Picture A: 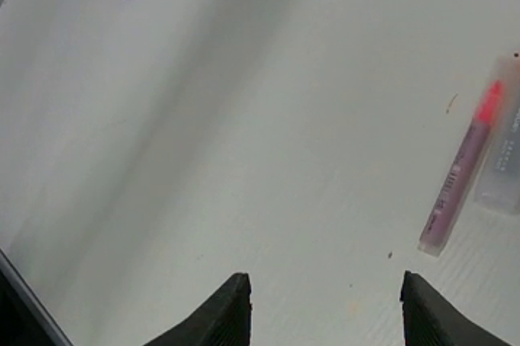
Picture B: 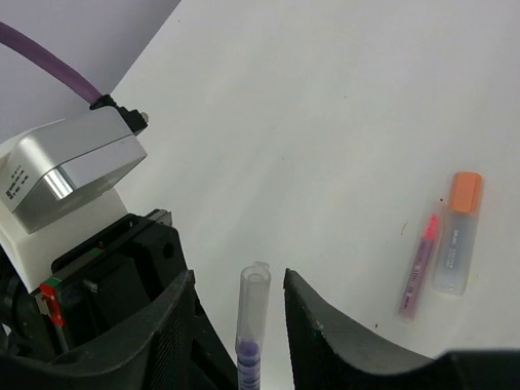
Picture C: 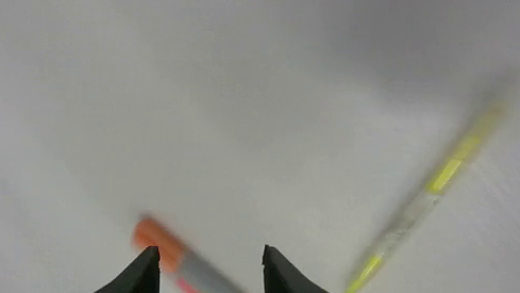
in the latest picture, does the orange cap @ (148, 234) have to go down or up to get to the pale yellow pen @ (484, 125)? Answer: up
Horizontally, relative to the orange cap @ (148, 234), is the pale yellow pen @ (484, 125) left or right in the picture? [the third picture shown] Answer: right
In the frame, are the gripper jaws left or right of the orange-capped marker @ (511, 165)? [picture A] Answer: left
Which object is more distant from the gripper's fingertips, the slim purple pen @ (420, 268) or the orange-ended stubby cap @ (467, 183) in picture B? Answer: orange-ended stubby cap
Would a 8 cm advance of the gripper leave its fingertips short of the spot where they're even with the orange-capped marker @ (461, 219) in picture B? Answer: Yes
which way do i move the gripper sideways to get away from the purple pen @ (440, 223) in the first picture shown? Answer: left
